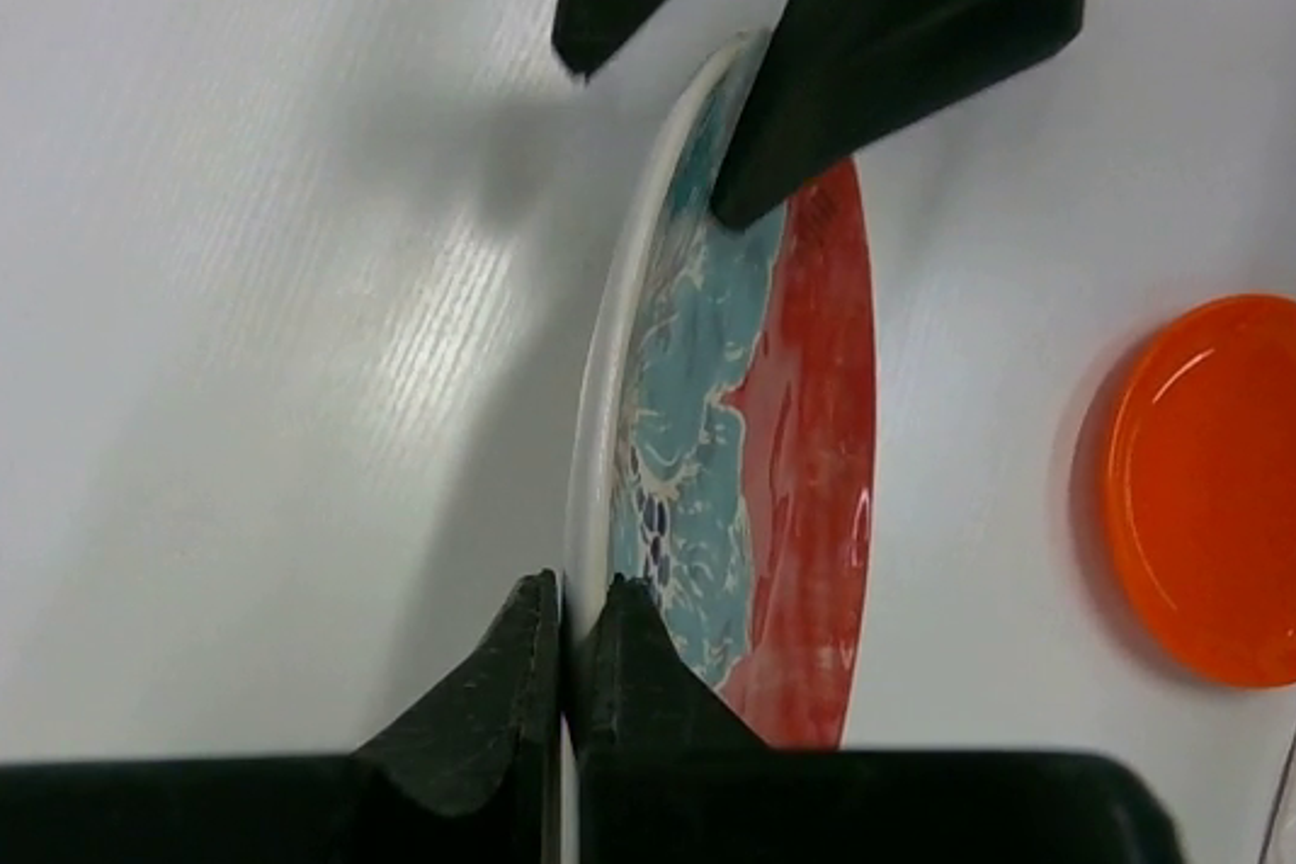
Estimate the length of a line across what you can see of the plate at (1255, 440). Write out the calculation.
Physical span ≈ 15.2 cm
Edge pixels: (1253, 294), (1253, 685)
Apparent span = 685 − 294 = 391 px
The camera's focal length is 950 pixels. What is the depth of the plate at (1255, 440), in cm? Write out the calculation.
Distance from the camera = focal length × physical span ÷ apparent span = 950 × 15.2 ÷ 391 = 36.9 cm
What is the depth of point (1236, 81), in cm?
38.3
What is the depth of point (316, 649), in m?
0.28
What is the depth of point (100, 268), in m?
0.27
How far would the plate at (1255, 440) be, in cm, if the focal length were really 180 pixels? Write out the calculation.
Distance from the camera = focal length × physical span ÷ apparent span = 180 × 15.2 ÷ 391 = 7.0 cm
